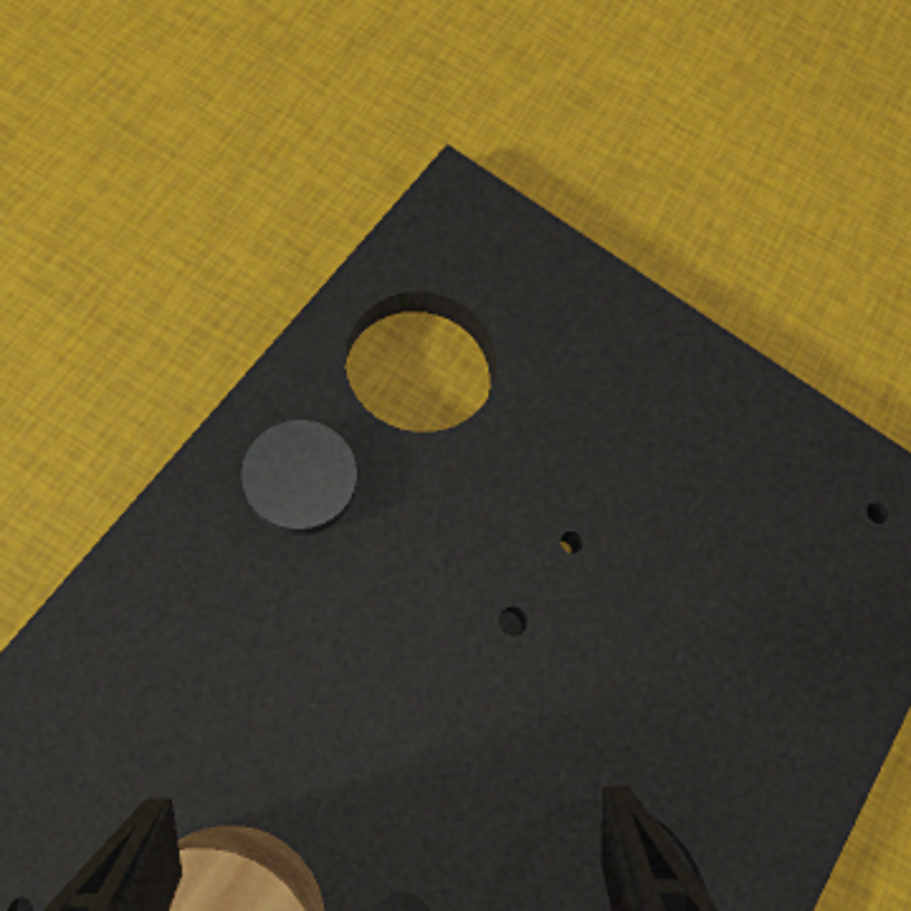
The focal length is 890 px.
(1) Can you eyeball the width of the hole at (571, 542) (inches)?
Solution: 0.2 inches
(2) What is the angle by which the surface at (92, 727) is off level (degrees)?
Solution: 0 degrees
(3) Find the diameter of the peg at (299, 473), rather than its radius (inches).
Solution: 0.9 inches
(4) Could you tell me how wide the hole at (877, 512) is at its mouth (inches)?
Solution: 0.2 inches
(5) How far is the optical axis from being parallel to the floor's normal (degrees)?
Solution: 19 degrees
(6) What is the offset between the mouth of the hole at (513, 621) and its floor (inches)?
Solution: 0.3 inches
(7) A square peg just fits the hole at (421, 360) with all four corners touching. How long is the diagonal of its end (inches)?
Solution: 1.3 inches
